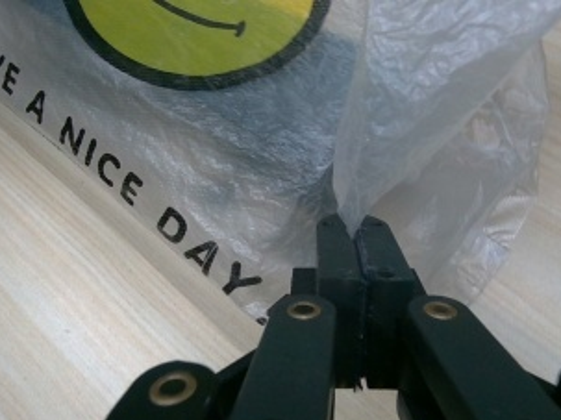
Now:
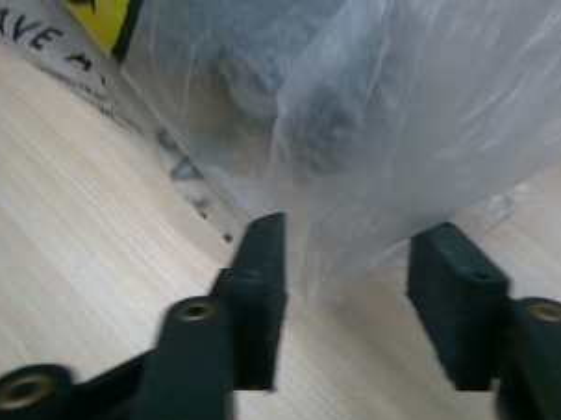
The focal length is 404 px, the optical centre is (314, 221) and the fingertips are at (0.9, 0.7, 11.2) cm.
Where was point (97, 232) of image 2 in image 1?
[87, 293]
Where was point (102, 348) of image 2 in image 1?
[92, 417]
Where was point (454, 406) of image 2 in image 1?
out of view
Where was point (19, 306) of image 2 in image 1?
[1, 375]
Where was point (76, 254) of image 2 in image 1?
[65, 317]
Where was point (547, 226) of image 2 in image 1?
[529, 281]
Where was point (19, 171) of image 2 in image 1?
[4, 230]
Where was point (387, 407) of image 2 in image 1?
out of view
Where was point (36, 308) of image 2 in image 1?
[20, 376]
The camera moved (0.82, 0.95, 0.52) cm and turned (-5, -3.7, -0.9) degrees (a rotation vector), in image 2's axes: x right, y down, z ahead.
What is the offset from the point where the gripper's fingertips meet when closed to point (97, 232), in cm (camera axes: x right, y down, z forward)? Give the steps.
Same point in image 1: (87, 293)
Lens distortion: small
Without the rotation = (87, 293) rotated by (5, 3.7, 0.9) degrees = (122, 252)
Shift in x = 122 − 97 = 25 px
Pixels from centre = 122 − 314 = -192 px
Depth = (focal length × move right − pixels from centre × move ahead) / shift = (404 × 0.82 − (-192) × 0.52) / 25 = (331.28 − (-99.84)) / 25 = 431.12 / 25 = 17.2 cm
Right of the camera = (x − centre x) × depth / focal length = (97 − 314) × 17.2 / 404 = -9.2 cm
Down from the camera = (y − centre y) × depth / focal length = (232 − 221) × 17.2 / 404 = 0.5 cm
Offset = (right, down, depth) − fingertips = (-9.2, 0.5, 17.2) − (0.9, 0.7, 11.2) = (-10.1, -0.2, 6.0) cm
If I closed now, would that point be between the fingertips? no
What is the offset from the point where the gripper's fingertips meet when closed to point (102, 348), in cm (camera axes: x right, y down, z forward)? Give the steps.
Same point in image 1: (92, 417)
Lens distortion: small
Without the rotation = (92, 417) rotated by (5, 3.7, 0.9) degrees = (130, 367)
Shift in x = 130 − 102 = 28 px
Pixels from centre = 130 − 314 = -184 px
Depth = (focal length × move right − pixels from centre × move ahead) / shift = (404 × 0.82 − (-184) × 0.52) / 28 = (331.28 − (-95.68)) / 28 = 426.96 / 28 = 15.2 cm
Right of the camera = (x − centre x) × depth / focal length = (102 − 314) × 15.2 / 404 = -8.0 cm
Down from the camera = (y − centre y) × depth / focal length = (348 − 221) × 15.2 / 404 = 4.8 cm
Offset = (right, down, depth) − fingertips = (-8.0, 4.8, 15.2) − (0.9, 0.7, 11.2) = (-8.9, 4.1, 4.0) cm
If I closed now, would that point be between the fingertips? no
